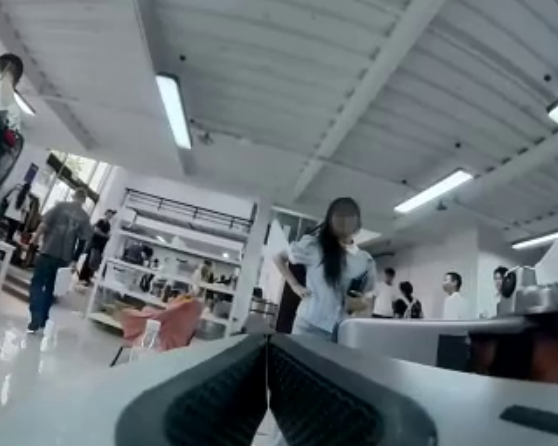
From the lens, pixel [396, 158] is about 3.067 m away.
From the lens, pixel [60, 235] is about 2.283 m away.
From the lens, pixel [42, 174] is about 4.367 m away.
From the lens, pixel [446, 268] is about 4.509 m away.
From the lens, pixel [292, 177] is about 4.074 m away.
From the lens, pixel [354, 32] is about 1.662 m away.
